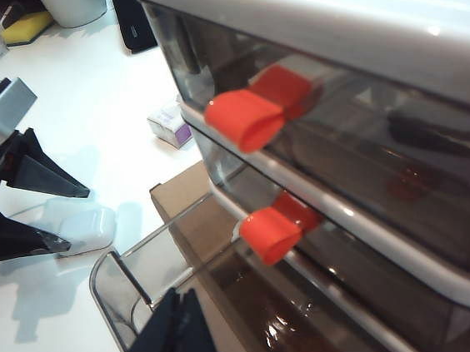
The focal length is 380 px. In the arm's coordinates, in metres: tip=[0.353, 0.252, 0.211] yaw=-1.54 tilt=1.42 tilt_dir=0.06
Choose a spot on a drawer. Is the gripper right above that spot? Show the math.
Drawer: at (440, 326)
Going straight down, the gripper lands: below the image
Gap right in the image ≈ 0.065 m
Gap up in the image ≈ 0.000 m
Image right, in the arm's axes = (cos(yaw), sin(yaw)) = (cos(-1.54), sin(-1.54)) = (0.031, -1.000)
Image up, in the arm's axes = (-sin(yaw), cos(yaw)) = (1.000, 0.031)
Move = gap right × image right + gap up × image up = 0.065 × (0.031, -1.000) + 0.000 × (1.000, 0.031) = (0.002, -0.065) m
New position = tip + move = (0.353, 0.252) + (0.002, -0.065) = (0.355, 0.187) m
Distance to move = √(0.002² + (-0.065)²) = 0.065 m
Lined up (within 0.02 m)? 0.065 ≥ 0.02, so no
